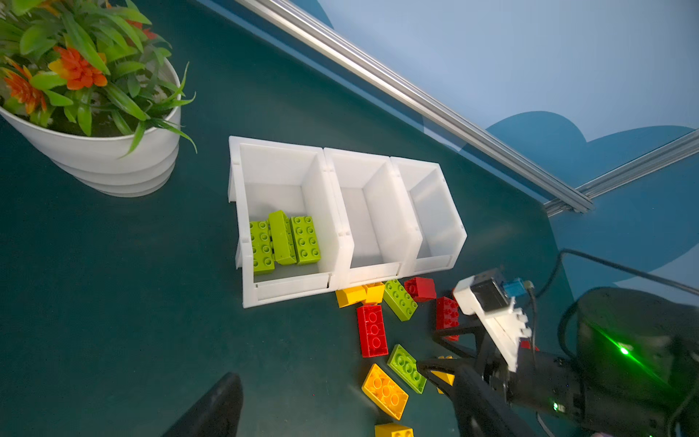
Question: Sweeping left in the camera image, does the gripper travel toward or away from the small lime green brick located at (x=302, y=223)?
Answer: Toward

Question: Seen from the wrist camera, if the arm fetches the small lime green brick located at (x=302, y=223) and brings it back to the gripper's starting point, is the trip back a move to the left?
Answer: No

